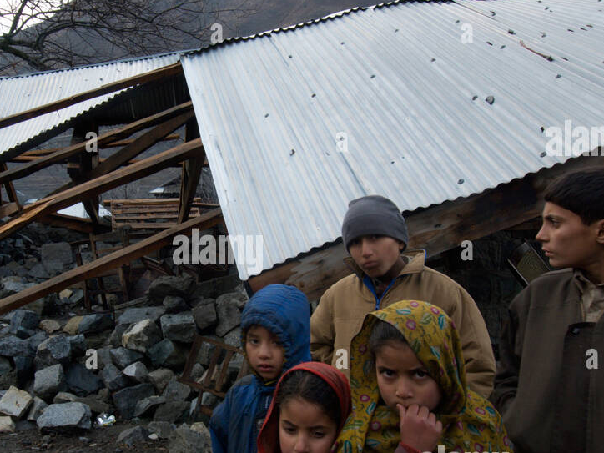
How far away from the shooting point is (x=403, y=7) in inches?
280

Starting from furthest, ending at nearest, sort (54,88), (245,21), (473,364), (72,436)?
(245,21) > (54,88) > (72,436) > (473,364)

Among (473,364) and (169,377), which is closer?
(473,364)

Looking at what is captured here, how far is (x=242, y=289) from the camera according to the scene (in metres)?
6.53

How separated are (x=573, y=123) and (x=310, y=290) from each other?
195 cm

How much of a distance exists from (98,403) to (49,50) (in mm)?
16119

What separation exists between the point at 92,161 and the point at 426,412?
7.36 meters

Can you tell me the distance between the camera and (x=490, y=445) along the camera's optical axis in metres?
1.65

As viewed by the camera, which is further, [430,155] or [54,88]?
[54,88]

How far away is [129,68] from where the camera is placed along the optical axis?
10.1 metres

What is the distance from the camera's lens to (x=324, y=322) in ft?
8.66

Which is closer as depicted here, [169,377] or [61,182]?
[169,377]

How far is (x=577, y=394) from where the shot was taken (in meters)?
1.87

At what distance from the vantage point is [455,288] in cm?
248

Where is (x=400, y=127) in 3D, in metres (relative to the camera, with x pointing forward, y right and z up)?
(4.47, 0.64, 0.65)

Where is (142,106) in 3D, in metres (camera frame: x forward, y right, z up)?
(9.08, -2.30, 1.72)

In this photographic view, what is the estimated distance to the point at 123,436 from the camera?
4.97m

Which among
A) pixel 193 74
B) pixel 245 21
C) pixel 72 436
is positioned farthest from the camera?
pixel 245 21

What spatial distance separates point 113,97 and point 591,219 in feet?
23.2

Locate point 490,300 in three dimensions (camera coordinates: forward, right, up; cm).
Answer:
(538, 152, -62)

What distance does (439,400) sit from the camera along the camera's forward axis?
5.39ft

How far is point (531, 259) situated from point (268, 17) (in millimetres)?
46197

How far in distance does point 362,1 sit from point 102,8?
33.6m
